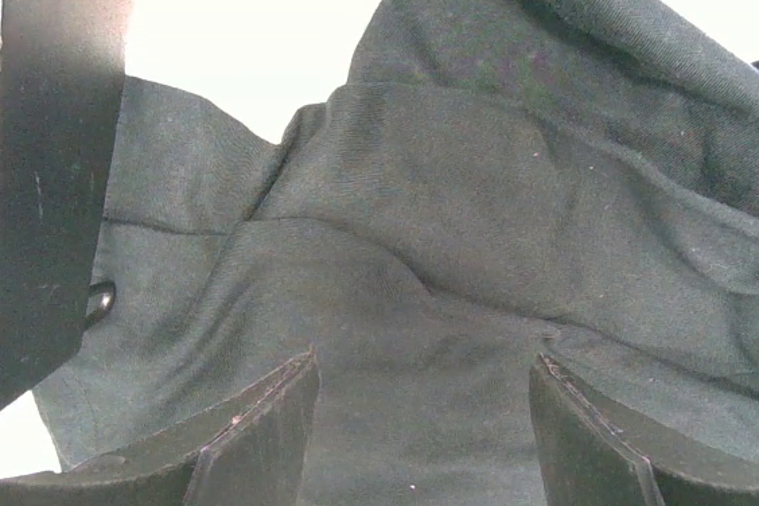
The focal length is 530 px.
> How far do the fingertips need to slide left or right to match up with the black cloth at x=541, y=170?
About 3.8 cm right.
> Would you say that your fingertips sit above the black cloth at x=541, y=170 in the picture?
No.
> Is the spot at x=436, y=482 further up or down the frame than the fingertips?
In the frame, the spot at x=436, y=482 appears further down.
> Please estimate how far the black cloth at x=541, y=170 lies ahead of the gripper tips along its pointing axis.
6.1 cm along the approach axis.
